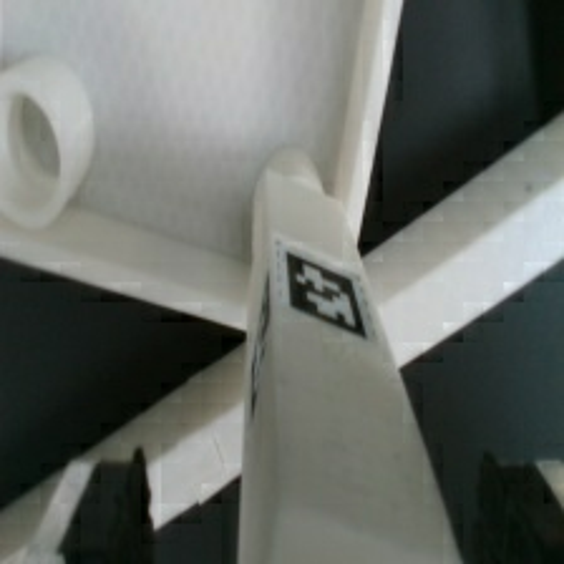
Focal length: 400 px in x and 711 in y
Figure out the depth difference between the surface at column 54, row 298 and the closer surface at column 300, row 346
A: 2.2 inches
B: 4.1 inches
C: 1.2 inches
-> B
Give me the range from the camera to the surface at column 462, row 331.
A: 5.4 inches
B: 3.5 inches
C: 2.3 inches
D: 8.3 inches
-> D
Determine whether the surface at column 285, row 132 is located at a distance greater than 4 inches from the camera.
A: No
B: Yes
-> B
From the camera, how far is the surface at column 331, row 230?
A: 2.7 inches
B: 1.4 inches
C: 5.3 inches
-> C
